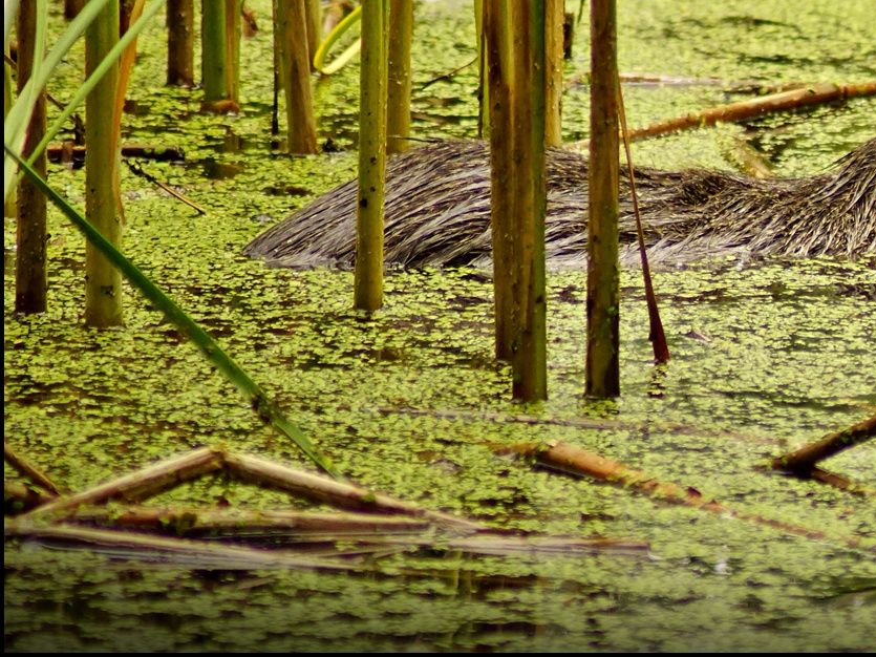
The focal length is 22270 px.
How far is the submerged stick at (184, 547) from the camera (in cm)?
829.8
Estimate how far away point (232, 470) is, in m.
8.58
